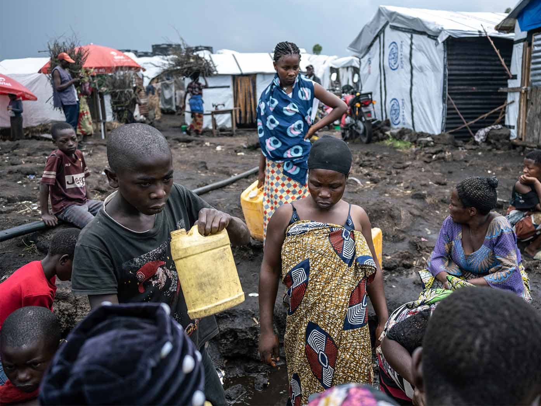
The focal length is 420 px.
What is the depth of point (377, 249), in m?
3.14
